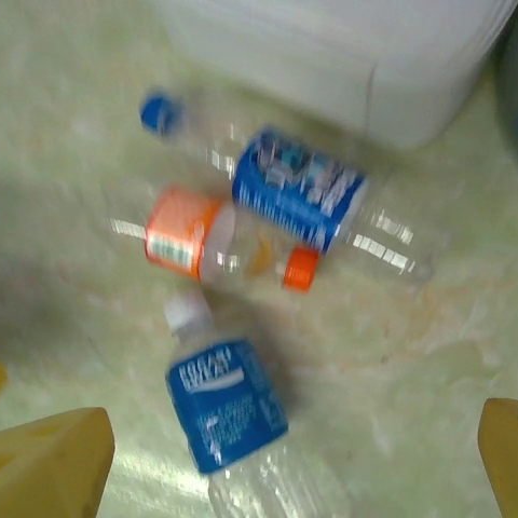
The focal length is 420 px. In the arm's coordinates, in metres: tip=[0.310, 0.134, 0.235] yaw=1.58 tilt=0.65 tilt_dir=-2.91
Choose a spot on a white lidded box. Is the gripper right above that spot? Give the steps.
White lidded box: at (370, 54)
Spot straight below the gripper: (344, 367)
Error right in the picture ≈ 0.028 m
Error up in the picture ≈ 0.175 m
Picture right, in the arm's axes = (cos(yaw), sin(yaw)) = (cos(1.58), sin(1.58)) = (-0.009, 1.000)
Picture up, in the arm's axes = (-sin(yaw), cos(yaw)) = (-1.000, -0.009)
Move = error right × picture right + error up × picture up = 0.028 × (-0.009, 1.000) + 0.175 × (-1.000, -0.009) = (-0.175, 0.026) m
New position = tip + move = (0.310, 0.134) + (-0.175, 0.026) = (0.135, 0.160) m
Length of the move = √((-0.175)² + 0.026²) = 0.177 m
Lined up (within 0.02 m)? 0.177 ≥ 0.02, so no
